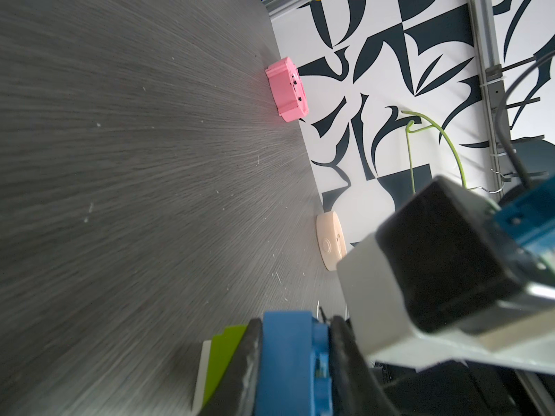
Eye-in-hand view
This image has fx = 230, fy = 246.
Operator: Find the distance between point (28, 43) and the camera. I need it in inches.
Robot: 3.9 in.
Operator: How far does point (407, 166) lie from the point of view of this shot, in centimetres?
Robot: 59.7 cm.
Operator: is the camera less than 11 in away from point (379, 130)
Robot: Nope.
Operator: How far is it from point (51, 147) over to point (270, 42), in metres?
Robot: 0.495 m.
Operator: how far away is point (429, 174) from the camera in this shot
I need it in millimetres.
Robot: 586 mm.
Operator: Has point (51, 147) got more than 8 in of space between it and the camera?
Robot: Nope.
